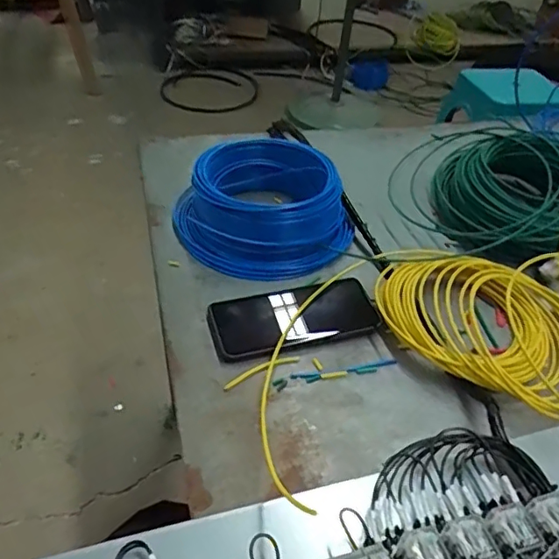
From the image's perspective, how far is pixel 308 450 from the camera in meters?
0.454

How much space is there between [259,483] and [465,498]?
150 mm

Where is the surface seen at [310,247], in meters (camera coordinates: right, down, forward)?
(0.035, -0.036, 0.630)

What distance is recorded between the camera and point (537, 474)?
1.347 ft

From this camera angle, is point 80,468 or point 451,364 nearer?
point 451,364

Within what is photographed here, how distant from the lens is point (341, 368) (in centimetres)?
52.0

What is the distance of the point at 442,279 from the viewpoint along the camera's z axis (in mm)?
558

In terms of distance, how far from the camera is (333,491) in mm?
419

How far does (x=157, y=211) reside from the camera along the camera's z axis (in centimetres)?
68.0

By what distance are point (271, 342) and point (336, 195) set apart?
8.16 inches

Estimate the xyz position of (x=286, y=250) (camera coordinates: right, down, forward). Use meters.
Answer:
(0.007, -0.033, 0.622)

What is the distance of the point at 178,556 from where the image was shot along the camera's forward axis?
37.5cm

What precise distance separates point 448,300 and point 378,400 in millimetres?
130

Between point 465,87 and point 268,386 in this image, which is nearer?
point 268,386

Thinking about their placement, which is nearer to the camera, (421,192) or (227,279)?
(227,279)

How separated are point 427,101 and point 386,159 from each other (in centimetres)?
217.1

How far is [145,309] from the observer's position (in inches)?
52.69

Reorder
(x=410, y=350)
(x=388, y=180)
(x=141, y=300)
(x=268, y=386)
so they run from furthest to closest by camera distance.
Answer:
(x=141, y=300), (x=388, y=180), (x=410, y=350), (x=268, y=386)

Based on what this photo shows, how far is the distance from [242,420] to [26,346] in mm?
984

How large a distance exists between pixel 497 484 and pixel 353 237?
13.61 inches

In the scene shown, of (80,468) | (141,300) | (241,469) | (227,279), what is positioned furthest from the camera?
(141,300)

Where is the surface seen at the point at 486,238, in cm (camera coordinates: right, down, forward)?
(23.3, -4.6, 62.1)

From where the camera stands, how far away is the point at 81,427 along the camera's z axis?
1.134 m
